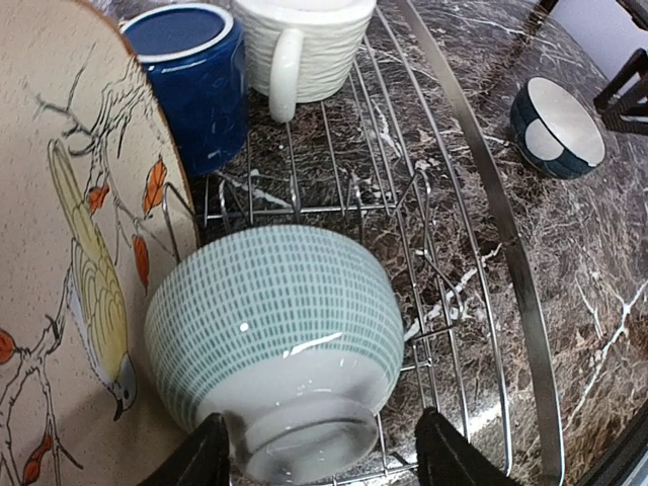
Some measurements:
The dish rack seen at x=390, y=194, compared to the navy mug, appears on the right side in the image.
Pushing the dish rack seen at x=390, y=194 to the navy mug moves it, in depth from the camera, closer
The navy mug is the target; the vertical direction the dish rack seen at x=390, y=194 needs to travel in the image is up.
